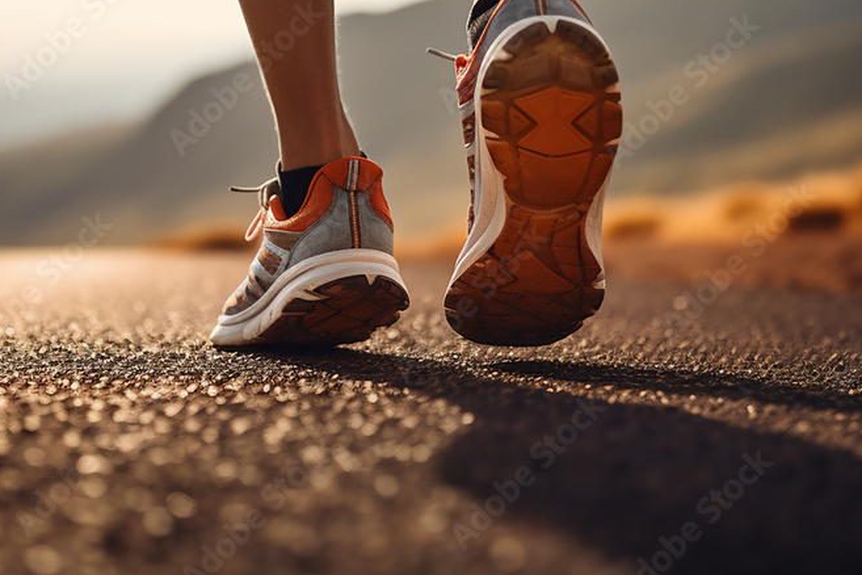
| the left running shoe @ x=319, y=265 depth (from camera) (meters) | 0.852 |
| distance camera to the right running shoe @ x=534, y=166 (meters) | 0.744 |
| point x=554, y=40 to the left running shoe @ x=319, y=265 dist (meters) | 0.263 |
| point x=554, y=40 observed depth (meters) | 0.726 |
| point x=474, y=302 distance to camera (meters) | 0.781 |
| greater camera distance (point x=328, y=288, point x=511, y=66) | point x=328, y=288 |
| Euclidean distance the right running shoe @ x=534, y=166 to point x=328, y=288 (meters) | 0.198 |
